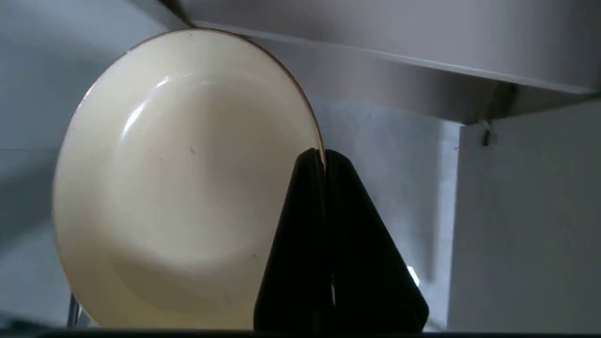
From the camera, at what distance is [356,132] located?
0.685 meters

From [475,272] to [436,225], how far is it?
9.55 inches

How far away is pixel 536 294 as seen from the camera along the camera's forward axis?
0.289 m

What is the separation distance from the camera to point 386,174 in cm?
68.2

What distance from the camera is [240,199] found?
166 mm

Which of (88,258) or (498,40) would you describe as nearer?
(88,258)

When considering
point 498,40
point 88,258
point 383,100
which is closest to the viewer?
point 88,258

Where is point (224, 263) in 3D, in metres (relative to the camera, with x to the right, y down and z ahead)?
(-0.040, 0.051, 0.163)

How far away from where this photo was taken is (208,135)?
6.66 inches

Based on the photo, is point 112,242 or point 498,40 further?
point 498,40

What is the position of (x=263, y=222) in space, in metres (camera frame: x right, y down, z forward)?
(-0.019, 0.029, 0.161)

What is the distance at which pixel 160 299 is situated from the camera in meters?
0.158

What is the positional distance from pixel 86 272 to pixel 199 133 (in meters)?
0.091

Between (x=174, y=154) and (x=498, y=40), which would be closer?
(x=174, y=154)

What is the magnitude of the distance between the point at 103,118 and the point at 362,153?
1.891 ft

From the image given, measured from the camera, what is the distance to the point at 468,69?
0.812 feet

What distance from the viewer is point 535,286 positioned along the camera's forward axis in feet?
0.956

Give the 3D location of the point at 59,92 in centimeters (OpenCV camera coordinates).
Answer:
(-51.0, -16.0, 64.1)

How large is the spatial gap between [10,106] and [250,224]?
66.3cm

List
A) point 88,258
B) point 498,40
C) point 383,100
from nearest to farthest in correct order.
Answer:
point 88,258
point 498,40
point 383,100

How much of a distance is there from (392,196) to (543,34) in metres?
0.477

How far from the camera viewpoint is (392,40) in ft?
0.832

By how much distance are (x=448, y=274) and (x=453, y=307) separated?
163 millimetres
